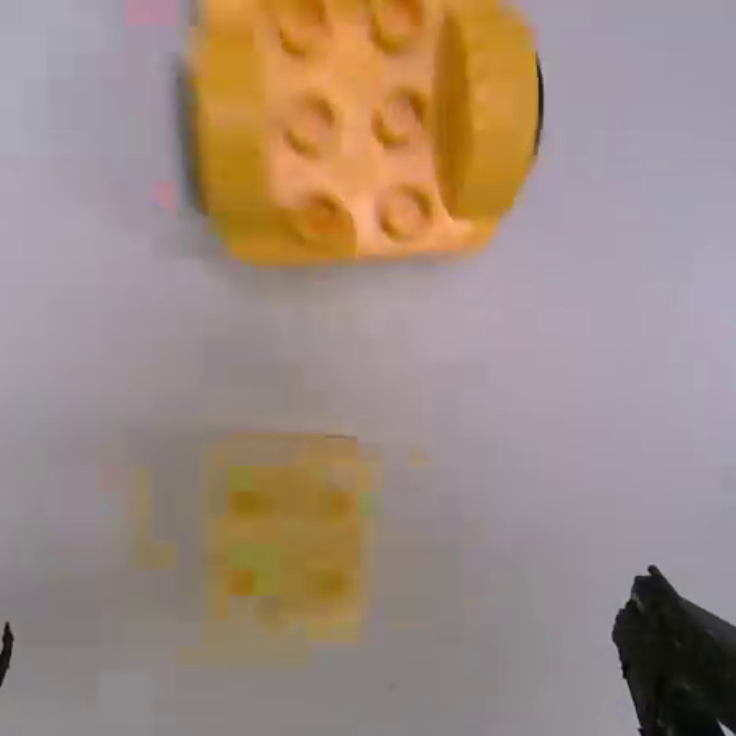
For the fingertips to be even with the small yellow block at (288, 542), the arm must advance 0.03 m.
